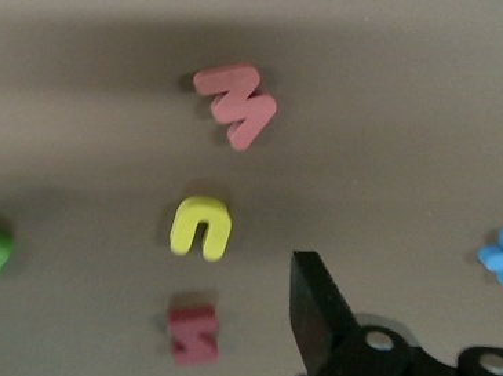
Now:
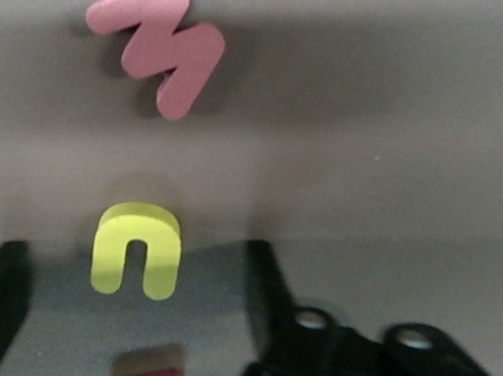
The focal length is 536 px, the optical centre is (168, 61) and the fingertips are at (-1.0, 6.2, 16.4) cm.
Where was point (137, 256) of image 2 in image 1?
[201, 231]
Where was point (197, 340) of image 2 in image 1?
[228, 287]
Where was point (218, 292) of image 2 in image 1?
[249, 256]
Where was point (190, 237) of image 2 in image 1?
[237, 219]
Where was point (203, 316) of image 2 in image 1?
[235, 270]
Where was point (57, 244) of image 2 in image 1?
[148, 219]
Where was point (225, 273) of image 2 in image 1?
[254, 245]
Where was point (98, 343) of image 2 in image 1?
[164, 285]
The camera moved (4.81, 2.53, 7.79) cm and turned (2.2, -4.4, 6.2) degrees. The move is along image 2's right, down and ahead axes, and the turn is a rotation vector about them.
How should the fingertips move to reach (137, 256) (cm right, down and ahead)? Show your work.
Match in image 1: (201, 231)
Lens distortion: small
With the camera's turn undone = (201, 231) rotated by (-2.2, 4.4, -6.2) degrees = (263, 249)
Parallax in x = 263 - 137 = 126 px
Pixels from centre = 263 - 168 = 95 px
Depth = (focal length * move right - pixels from centre * move ahead) / parallax = (536 * 4.81 - 95 * 7.79) / 126 = (2578.16 - 740.05) / 126 = 1838.11 / 126 = 14.6 cm
Right of the camera = (x - centre x) * depth / focal length = (137 - 168) * 14.6 / 536 = -0.8 cm
Down from the camera = (y - centre y) * depth / focal length = (256 - 61) * 14.6 / 536 = 5.3 cm
From the fingertips = (right, down, depth) - fingertips = (-0.8, 5.3, 14.6) - (-1.0, 6.2, 16.4) = (0.2, -0.9, -1.8) cm
Would the fingertips close on that exact spot? maybe
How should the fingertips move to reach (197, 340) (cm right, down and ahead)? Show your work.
Match in image 1: (228, 287)
Lens distortion: small
With the camera's turn undone = (228, 287) rotated by (-2.2, 4.4, -6.2) degrees = (298, 305)
Parallax in x = 298 - 197 = 101 px
Pixels from centre = 298 - 168 = 130 px
Depth = (focal length * move right - pixels from centre * move ahead) / parallax = (536 * 4.81 - 130 * 7.79) / 101 = (2578.16 - 1012.7) / 101 = 1565.46 / 101 = 15.5 cm
Right of the camera = (x - centre x) * depth / focal length = (197 - 168) * 15.5 / 536 = 0.8 cm
Down from the camera = (y - centre y) * depth / focal length = (340 - 61) * 15.5 / 536 = 8.1 cm
From the fingertips = (right, down, depth) - fingertips = (0.8, 8.1, 15.5) - (-1.0, 6.2, 16.4) = (1.8, 1.9, -0.9) cm
Would the fingertips close on that exact spot? no
